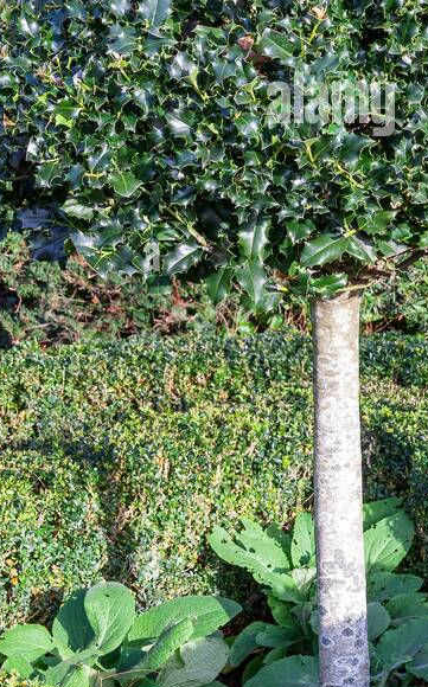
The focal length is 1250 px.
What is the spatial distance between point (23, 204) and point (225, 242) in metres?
0.64

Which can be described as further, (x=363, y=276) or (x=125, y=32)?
(x=363, y=276)

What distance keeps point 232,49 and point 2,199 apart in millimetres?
809

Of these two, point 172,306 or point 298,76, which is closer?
point 298,76

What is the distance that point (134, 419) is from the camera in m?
4.78

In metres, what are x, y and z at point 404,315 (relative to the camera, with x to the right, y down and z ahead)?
(1.07, -0.15, 6.96)

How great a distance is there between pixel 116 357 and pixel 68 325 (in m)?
1.70

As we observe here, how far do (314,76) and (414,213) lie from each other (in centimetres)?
45

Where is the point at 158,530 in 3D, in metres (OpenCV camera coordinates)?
(-0.18, 0.62, 4.37)

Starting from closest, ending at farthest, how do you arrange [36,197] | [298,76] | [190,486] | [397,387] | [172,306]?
[298,76]
[36,197]
[190,486]
[397,387]
[172,306]

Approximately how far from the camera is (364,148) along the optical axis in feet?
9.11

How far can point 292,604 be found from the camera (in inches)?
166

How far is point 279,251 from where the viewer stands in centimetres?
288

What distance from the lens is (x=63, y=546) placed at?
429 centimetres

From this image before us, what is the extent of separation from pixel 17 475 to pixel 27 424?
39.6 inches

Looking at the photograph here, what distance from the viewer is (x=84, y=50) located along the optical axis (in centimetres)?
285

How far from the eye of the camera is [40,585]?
4247 mm

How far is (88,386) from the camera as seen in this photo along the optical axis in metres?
5.50

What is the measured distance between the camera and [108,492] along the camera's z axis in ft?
14.6

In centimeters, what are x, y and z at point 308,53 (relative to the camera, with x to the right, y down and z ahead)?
(21, -64, 269)

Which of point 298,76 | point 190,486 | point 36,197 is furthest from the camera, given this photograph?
point 190,486

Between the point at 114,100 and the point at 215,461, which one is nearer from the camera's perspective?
the point at 114,100

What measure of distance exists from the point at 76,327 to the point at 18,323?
35 cm
